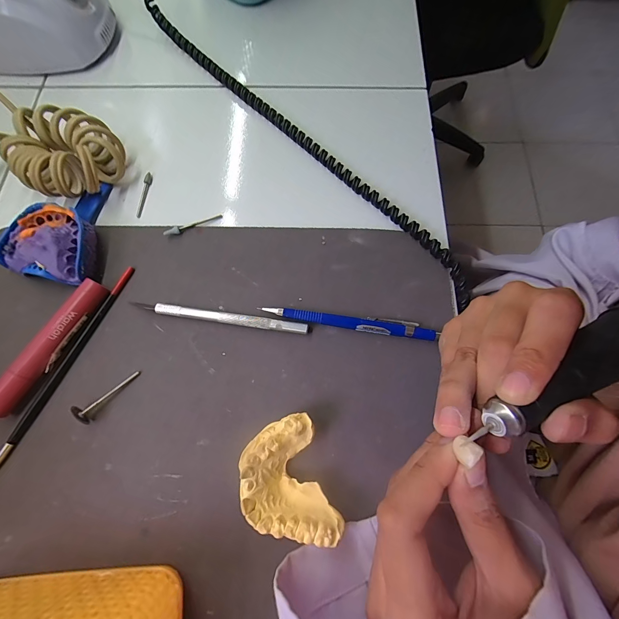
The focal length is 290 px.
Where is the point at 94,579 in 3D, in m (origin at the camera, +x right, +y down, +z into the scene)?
(-0.121, 0.152, 0.165)

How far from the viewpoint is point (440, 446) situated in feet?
0.39

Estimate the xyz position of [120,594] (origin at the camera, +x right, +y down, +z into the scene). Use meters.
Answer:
(-0.096, 0.145, 0.149)

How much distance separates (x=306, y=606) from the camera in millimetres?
163

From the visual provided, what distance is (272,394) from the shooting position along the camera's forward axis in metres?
0.21

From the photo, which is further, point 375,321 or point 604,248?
point 604,248

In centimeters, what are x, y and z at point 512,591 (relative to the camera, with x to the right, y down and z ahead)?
(7.7, 10.7, 11.1)

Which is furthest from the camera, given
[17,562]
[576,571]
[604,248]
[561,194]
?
[561,194]

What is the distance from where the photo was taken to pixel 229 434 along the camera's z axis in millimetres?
200

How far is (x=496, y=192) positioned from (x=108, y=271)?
61.79 inches

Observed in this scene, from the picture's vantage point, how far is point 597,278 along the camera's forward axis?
256 mm

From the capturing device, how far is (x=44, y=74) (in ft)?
1.00

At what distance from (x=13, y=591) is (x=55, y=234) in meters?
0.22

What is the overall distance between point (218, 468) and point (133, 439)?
0.06 m

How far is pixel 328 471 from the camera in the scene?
193 mm

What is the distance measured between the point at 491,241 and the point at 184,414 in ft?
4.20

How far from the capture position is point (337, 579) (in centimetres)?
17.1

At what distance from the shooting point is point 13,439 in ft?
0.65

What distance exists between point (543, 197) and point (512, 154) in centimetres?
29.0

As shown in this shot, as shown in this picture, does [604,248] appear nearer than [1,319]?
No

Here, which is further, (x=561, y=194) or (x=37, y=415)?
(x=561, y=194)

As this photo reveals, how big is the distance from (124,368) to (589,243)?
0.40 m

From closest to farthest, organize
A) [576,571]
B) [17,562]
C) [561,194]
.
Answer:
[576,571], [17,562], [561,194]
